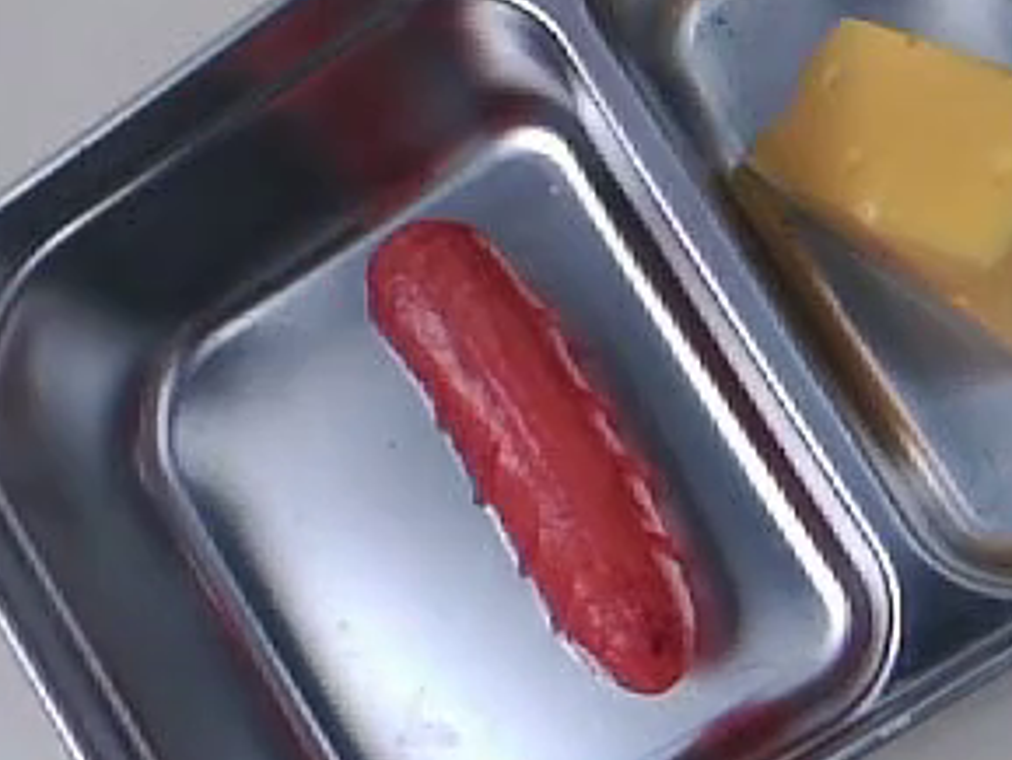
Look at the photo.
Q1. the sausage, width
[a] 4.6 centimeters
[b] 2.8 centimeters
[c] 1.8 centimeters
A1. b

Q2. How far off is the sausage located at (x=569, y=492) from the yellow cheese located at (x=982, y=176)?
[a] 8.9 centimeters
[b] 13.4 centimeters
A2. a

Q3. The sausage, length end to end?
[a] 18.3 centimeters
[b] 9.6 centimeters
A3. b

